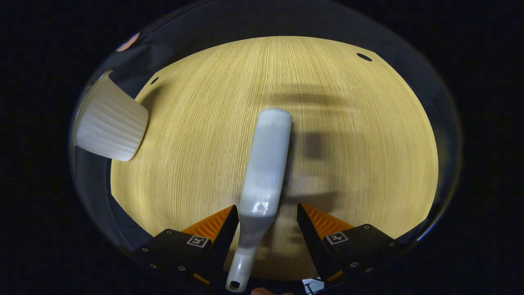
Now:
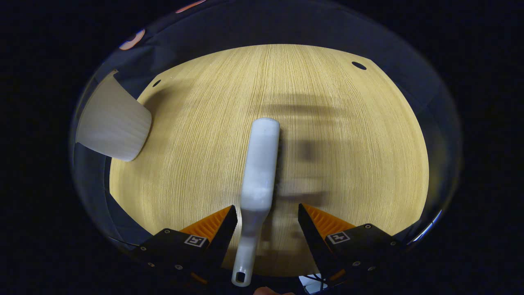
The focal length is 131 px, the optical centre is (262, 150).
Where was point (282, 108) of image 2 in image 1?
[286, 98]
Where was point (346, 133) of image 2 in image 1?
[358, 125]
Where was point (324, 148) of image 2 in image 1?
[335, 141]
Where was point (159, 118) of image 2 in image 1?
[156, 115]
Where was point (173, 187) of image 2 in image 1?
[170, 188]
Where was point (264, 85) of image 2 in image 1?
[265, 75]
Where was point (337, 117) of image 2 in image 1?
[347, 107]
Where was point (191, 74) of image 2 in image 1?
[188, 69]
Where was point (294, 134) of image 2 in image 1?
[301, 125]
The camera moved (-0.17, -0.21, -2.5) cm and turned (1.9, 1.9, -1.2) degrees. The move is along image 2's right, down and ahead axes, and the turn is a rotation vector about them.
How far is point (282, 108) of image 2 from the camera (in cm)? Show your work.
Same point in image 1: (286, 98)
Lens distortion: too large to triangulate
Depth by eye ~ 21.1 cm
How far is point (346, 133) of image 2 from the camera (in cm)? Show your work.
Same point in image 1: (358, 125)
Lens distortion: too large to triangulate
Depth by eye ~ 17.9 cm
